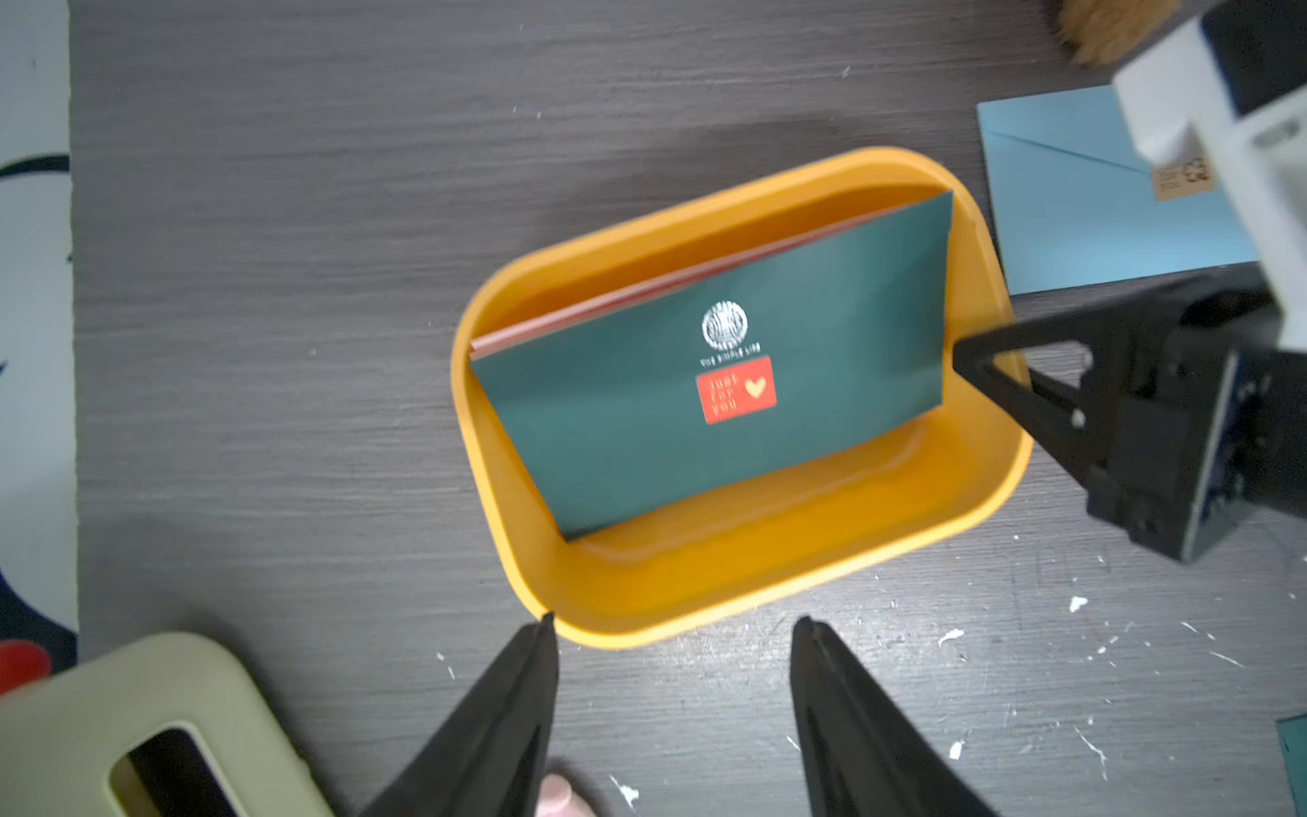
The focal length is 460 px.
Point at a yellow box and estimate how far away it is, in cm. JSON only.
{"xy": [764, 537], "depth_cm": 23.1}
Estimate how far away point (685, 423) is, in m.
0.206
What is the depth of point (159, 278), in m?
0.272
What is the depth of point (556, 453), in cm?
20.5
